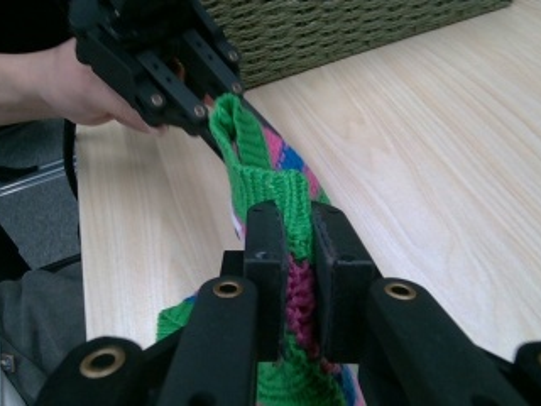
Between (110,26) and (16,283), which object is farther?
(16,283)

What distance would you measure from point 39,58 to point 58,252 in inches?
37.37

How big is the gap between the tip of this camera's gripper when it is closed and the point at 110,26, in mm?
158

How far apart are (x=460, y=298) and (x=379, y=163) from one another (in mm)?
117

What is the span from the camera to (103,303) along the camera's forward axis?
25.4cm

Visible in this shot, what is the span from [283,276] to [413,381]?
3.1cm

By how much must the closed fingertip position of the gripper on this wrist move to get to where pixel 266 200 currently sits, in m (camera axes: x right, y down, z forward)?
(-0.005, -0.007, 0.006)

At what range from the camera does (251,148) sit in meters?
0.183

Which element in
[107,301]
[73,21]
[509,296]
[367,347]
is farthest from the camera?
[107,301]

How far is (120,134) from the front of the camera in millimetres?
360

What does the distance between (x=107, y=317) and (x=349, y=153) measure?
0.729 feet

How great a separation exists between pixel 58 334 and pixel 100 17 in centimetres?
29.8

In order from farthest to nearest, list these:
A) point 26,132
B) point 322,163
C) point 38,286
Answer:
1. point 26,132
2. point 38,286
3. point 322,163

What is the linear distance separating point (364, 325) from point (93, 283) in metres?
0.243

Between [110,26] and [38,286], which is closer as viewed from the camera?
[110,26]

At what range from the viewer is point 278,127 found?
0.336 meters

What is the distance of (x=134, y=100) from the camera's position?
0.659 ft

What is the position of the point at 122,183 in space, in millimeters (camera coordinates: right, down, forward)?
(-131, -17, 320)

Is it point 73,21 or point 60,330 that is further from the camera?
point 60,330

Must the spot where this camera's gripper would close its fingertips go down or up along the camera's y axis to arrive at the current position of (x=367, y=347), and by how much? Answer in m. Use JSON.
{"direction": "down", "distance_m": 0.023}

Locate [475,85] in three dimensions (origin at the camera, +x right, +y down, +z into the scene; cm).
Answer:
(18.3, -10.5, 33.3)

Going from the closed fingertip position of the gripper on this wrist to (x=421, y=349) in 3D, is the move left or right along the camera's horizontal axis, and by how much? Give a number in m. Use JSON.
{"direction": "right", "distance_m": 0.019}

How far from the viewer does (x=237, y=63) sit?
0.230 meters

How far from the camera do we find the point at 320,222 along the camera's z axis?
0.094 meters

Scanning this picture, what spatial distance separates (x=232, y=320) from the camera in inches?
2.41

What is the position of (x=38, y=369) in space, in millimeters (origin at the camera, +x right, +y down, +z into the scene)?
(-212, 152, 324)

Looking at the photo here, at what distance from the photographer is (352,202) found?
0.916 feet
